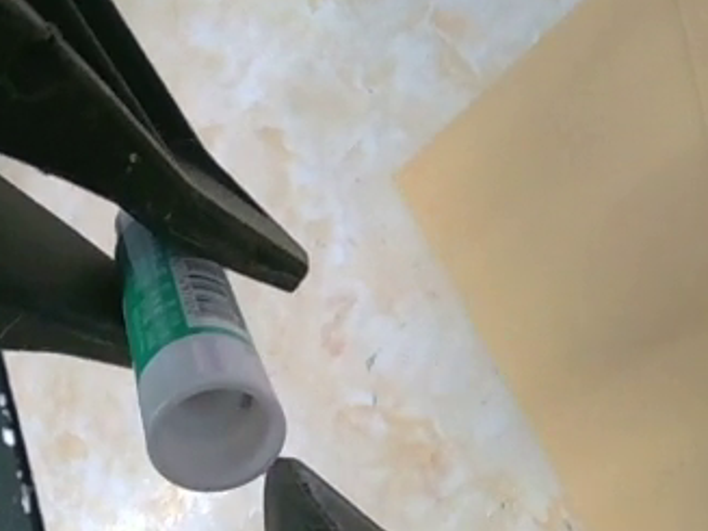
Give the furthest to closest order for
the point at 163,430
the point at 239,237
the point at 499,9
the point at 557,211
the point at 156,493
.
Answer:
the point at 156,493
the point at 499,9
the point at 557,211
the point at 239,237
the point at 163,430

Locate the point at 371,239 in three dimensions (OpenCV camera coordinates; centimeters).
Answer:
(0.4, -0.7, 29.3)

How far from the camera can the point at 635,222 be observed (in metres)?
0.24

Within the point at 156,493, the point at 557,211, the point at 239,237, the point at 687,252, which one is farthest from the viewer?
the point at 156,493

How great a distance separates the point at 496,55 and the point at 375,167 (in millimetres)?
47

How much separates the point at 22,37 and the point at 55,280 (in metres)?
0.06

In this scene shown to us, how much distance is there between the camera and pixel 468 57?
28.3 cm

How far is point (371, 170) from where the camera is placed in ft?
0.98

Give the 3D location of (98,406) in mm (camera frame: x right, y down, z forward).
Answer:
(-102, 56, 363)

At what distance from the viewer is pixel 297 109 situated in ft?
1.05

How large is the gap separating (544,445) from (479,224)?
62 millimetres

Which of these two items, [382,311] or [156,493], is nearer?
[382,311]

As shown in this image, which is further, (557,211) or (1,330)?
(557,211)

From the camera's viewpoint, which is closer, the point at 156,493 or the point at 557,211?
the point at 557,211

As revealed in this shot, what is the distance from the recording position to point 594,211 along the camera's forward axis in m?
0.25

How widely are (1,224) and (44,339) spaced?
2.4 cm

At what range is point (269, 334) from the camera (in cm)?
31.2

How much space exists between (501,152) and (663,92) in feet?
0.14

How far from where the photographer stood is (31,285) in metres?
0.15

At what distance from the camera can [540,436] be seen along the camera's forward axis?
0.25 metres

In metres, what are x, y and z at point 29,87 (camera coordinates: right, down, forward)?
(-0.041, -0.023, 0.116)

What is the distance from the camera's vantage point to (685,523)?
0.22 m

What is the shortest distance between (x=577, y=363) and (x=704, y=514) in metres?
0.04
